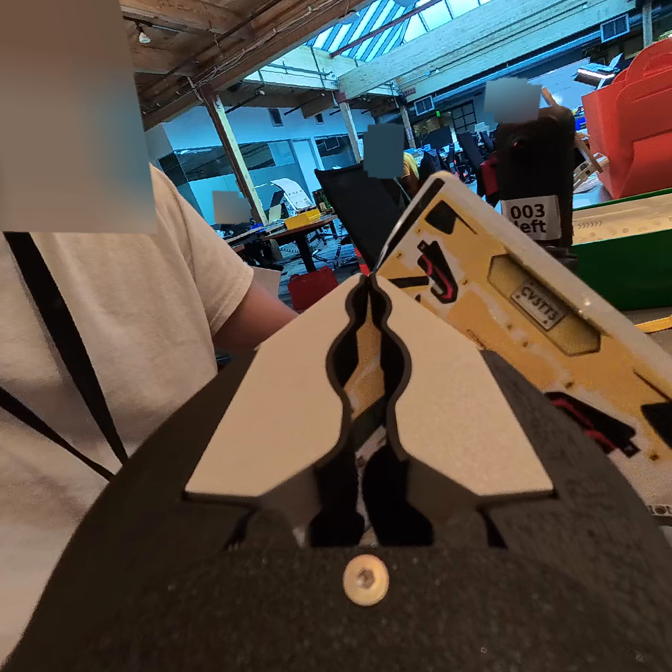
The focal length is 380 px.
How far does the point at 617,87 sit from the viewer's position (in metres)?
0.76

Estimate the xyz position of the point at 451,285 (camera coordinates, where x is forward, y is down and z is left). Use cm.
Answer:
(13.9, -1.9, -4.5)

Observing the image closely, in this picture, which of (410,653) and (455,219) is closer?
(410,653)

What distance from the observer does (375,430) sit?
0.14 m

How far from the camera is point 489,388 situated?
3.21 inches

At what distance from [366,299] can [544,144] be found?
0.18m

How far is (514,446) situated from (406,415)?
0.02 meters

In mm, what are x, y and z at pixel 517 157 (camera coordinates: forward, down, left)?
(227, -114, -118)

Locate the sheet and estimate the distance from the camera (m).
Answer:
(581, 346), 0.118 m

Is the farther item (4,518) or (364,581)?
(4,518)

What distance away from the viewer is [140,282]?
34.7 cm

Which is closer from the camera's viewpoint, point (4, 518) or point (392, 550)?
point (392, 550)

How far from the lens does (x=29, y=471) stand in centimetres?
26.9

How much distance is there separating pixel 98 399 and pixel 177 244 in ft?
0.53

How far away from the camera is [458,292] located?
138mm

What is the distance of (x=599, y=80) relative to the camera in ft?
8.88

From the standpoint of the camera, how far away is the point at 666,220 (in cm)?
51.3

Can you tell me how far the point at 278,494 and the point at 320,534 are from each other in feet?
0.71
